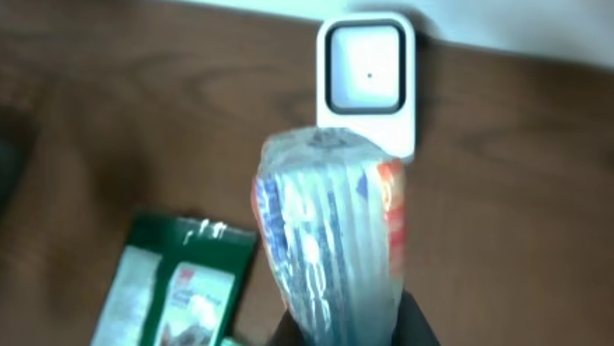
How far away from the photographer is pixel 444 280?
0.408m

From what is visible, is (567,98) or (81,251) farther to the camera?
(81,251)

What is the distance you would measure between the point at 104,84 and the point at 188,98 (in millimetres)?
111

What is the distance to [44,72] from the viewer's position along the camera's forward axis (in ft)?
1.886

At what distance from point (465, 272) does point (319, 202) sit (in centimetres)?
37.2

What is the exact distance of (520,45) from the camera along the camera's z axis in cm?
43.7

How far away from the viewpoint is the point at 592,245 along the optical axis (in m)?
0.387

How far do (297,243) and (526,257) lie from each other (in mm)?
386

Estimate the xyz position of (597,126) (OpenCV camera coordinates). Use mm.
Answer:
(281, -44, 414)

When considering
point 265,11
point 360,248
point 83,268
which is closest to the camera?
point 360,248

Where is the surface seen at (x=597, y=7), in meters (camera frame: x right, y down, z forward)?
(0.241, -0.137, 0.353)

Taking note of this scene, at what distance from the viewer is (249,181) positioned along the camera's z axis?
476 mm

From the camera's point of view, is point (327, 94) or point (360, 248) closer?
point (360, 248)

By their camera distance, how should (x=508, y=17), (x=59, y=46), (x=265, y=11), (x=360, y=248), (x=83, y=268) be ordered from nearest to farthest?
(x=360, y=248), (x=508, y=17), (x=83, y=268), (x=265, y=11), (x=59, y=46)

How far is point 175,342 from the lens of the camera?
0.423 meters

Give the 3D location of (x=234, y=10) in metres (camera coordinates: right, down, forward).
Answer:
(-0.085, -0.192, 0.541)

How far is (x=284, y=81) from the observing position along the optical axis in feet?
1.641

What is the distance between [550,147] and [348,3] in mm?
246

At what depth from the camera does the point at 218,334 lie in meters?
0.421

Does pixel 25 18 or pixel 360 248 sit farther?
pixel 25 18

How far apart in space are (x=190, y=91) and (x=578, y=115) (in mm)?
409

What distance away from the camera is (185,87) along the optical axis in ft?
1.724

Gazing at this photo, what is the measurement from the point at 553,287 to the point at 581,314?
0.031 meters
